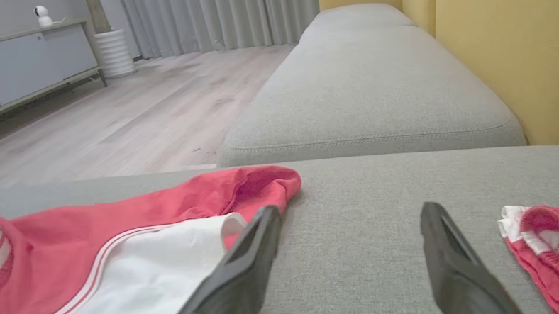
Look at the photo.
<question>Find the depth of the surface at column 324, row 257.</question>
<answer>0.9 ft</answer>
<question>which of the surface at column 335, row 103 and the surface at column 146, row 191 does the camera see from farther away</question>
<answer>The surface at column 335, row 103</answer>
<question>Which is closer: the surface at column 196, row 37, the surface at column 445, row 15?</question>
<answer>The surface at column 445, row 15</answer>
<question>Could you estimate how far the surface at column 52, row 119 is from the camera?</question>
<answer>8.1 ft</answer>
<question>From this vantage point, how far off is the surface at column 320, row 43?</question>
<answer>4.0 ft</answer>
<question>Please compute the straight-line distance between the surface at column 146, row 191 and the surface at column 335, row 103.</question>
<answer>1.2 ft</answer>
